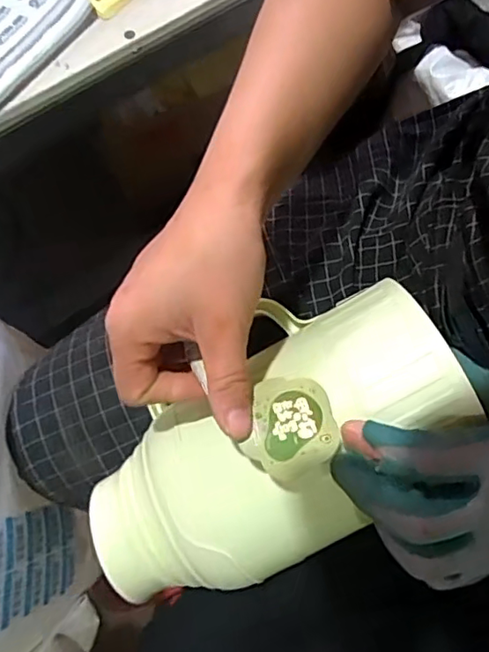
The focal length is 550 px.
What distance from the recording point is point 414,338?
12.74 inches

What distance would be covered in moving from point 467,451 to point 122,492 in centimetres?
22.8

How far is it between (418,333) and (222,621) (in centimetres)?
22.0

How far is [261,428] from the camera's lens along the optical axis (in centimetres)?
30.7

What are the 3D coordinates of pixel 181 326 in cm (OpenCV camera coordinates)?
(-3.1, -0.3, 29.2)

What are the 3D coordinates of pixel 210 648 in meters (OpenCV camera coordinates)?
(-0.018, 0.191, 0.362)

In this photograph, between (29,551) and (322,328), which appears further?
(29,551)

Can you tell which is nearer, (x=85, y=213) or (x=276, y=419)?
(x=276, y=419)

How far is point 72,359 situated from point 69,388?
0.97 inches

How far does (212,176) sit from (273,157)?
35mm

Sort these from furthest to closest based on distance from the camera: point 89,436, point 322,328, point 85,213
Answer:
1. point 85,213
2. point 89,436
3. point 322,328

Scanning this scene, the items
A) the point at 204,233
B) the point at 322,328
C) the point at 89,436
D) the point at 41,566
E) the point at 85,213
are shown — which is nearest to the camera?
the point at 204,233

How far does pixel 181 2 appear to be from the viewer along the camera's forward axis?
496 millimetres

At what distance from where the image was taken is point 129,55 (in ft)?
1.630

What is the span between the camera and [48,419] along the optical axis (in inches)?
16.63

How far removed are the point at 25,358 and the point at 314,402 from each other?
0.311 m

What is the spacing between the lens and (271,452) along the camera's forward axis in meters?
0.303

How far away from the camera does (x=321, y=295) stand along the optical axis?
1.445ft

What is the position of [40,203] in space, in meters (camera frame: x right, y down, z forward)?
(-0.328, -0.207, 0.910)

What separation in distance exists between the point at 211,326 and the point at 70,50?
34.7 centimetres

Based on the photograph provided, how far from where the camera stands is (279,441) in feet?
0.995

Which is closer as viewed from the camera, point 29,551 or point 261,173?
point 261,173

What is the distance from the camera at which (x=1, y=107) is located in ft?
1.545
